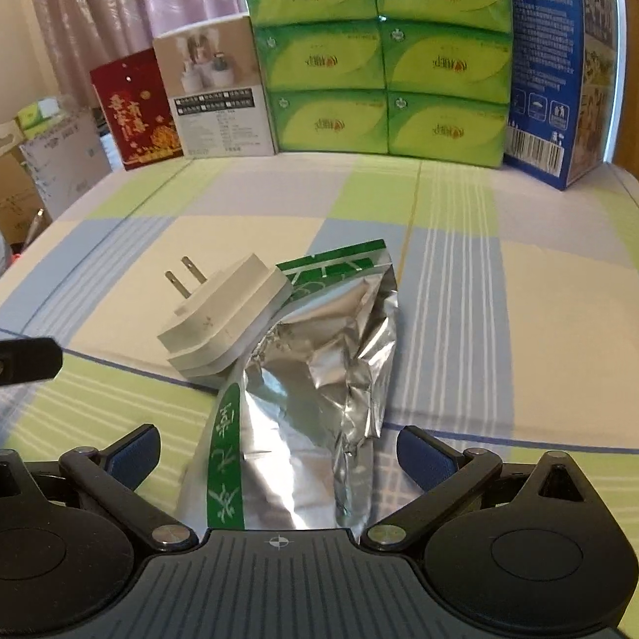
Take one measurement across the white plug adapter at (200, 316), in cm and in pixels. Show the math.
Physical size ≈ 6.6 cm
Opposite edges: (168, 351), (256, 257)
Apparent size = √((256 - 168)² + (351 - 257)²) = 129 px
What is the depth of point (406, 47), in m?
0.257
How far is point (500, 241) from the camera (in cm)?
24.4
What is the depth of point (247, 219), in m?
0.311
